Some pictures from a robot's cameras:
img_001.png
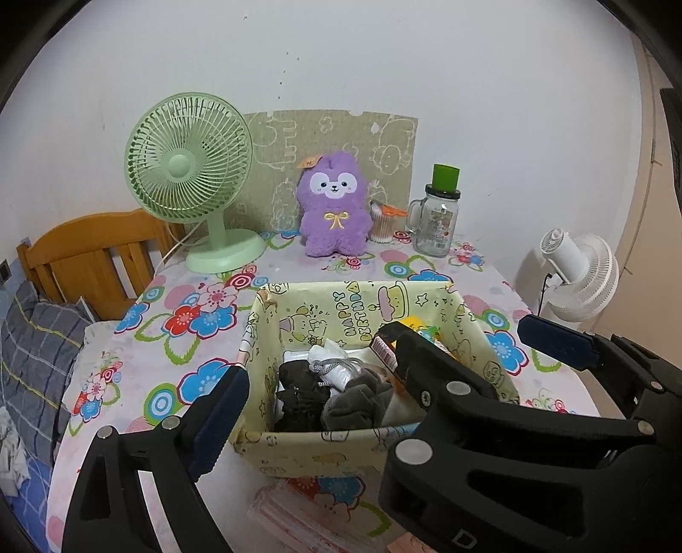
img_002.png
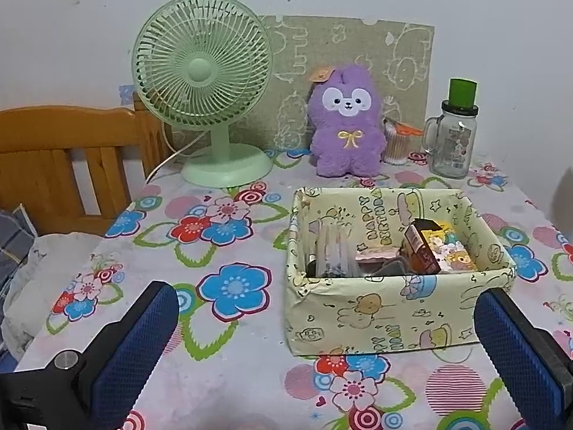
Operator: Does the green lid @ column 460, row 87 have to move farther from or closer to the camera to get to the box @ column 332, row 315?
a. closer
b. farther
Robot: a
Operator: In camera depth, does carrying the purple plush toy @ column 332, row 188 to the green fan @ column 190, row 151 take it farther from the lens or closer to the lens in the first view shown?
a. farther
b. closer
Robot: b
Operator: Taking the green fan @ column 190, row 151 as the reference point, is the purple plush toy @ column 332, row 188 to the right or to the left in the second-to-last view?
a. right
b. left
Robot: a
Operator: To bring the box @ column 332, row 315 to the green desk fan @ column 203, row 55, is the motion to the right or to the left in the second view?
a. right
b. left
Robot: b
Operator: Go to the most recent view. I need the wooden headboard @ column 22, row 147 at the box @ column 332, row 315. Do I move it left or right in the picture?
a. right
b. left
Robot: a
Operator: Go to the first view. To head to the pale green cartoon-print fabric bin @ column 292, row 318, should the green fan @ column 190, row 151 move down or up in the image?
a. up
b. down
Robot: b
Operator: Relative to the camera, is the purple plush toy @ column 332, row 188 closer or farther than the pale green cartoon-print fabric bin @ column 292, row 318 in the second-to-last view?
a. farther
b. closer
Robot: a
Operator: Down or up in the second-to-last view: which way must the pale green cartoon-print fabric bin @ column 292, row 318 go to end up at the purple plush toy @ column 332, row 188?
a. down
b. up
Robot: b
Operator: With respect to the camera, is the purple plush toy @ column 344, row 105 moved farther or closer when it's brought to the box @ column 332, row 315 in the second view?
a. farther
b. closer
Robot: b
